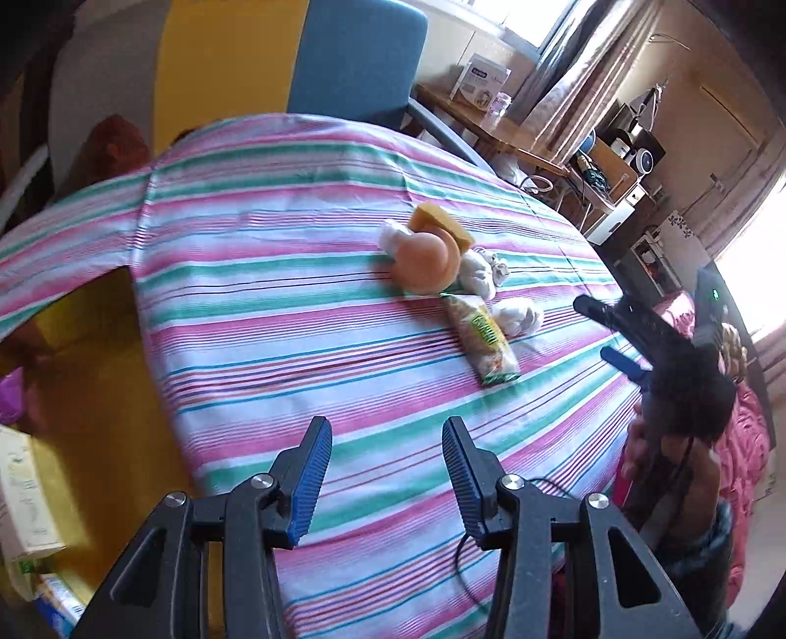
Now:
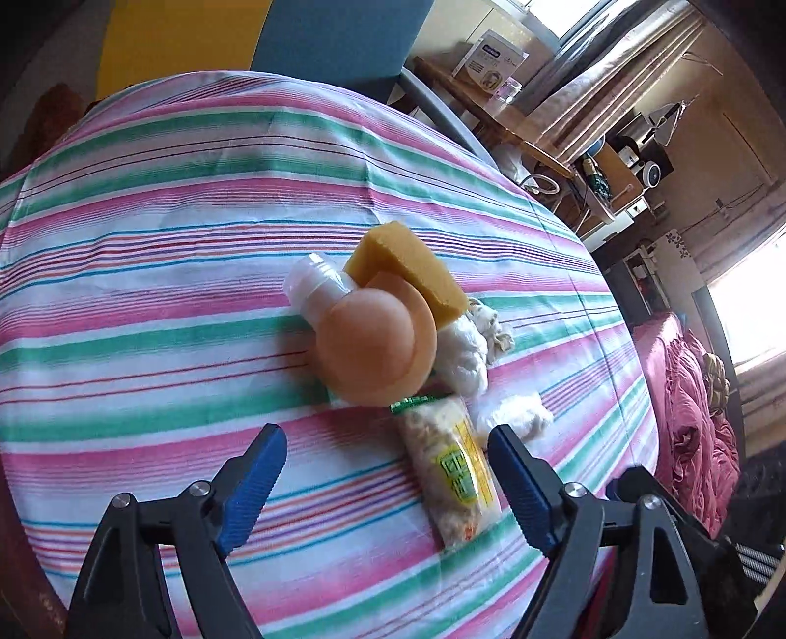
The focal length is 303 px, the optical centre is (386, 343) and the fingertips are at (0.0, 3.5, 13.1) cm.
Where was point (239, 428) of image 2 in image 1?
[357, 304]
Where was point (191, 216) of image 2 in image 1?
[304, 204]
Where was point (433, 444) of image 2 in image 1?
[466, 314]
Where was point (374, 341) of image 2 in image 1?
[428, 253]
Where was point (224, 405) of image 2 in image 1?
[347, 293]
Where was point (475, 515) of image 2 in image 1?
[499, 354]
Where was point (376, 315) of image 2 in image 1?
[427, 242]
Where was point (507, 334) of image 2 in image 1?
[504, 265]
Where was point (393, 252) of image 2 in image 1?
[432, 214]
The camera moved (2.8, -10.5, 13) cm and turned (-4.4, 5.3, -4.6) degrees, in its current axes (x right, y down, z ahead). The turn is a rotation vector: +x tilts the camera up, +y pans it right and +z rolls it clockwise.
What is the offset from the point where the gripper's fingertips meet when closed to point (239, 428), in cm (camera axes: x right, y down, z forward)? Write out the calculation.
Same point in image 1: (357, 304)
Lens distortion: large, but it has little effect on this depth
Without the rotation = (357, 304) rotated by (4.4, -5.3, 4.6) degrees = (332, 276)
Shift in y = 276 − 428 = -152 px
Pixels from centre = 276 − 343 = -67 px
Depth = (focal length × move down − pixels from centre × move ahead) / shift = (303 × (-10.5) − (-67) × 13) / (-152) = (-3181.5 − (-871)) / (-152) = -2310.5 / (-152) = 15.2 cm
Right of the camera ≈ -8.3 cm
Down from the camera ≈ 4.8 cm
Offset = (right, down, depth) − fingertips = (-8.3, 4.8, 15.2) − (0.0, 3.5, 13.1) = (-8.3, 1.3, 2.1) cm
Between the fingers? no
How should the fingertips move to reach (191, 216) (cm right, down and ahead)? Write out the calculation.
Same point in image 1: (304, 204)
Lens distortion: too large to triangulate
Estimated depth ≈ 16.7 cm
Right of the camera ≈ -13.7 cm
Down from the camera ≈ -9.0 cm
Offset = (right, down, depth) − fingertips = (-13.7, -9.0, 16.7) − (0.0, 3.5, 13.1) = (-13.7, -12.5, 3.6) cm
Between the fingers? no
